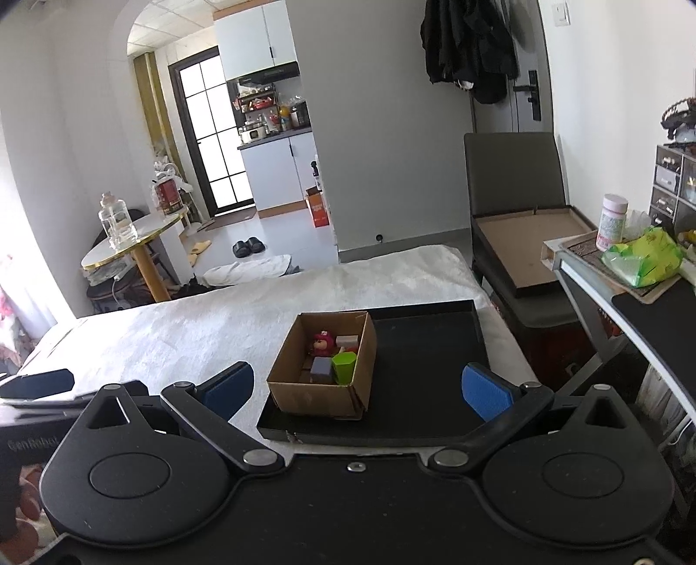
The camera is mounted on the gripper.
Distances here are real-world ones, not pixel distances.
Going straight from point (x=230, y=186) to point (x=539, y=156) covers 3.0m.
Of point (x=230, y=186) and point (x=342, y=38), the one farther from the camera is point (x=230, y=186).
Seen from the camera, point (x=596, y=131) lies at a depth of 0.6m.
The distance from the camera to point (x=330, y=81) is 1.4m.
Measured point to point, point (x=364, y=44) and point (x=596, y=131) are 1.2m apart.
